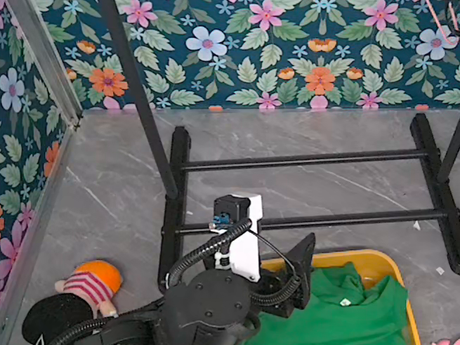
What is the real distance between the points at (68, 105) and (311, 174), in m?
0.605
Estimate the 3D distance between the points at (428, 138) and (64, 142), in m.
0.855
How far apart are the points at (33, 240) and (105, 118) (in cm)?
33.3
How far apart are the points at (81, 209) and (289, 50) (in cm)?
55.8
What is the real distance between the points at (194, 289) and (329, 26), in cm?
76.6
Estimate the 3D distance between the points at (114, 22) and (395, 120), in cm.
71.7
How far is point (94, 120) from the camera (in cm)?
123.0
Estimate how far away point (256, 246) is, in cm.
54.1
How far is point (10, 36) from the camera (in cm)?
102.2
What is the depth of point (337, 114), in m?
1.248
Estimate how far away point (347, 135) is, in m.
1.196
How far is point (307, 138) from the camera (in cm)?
117.9
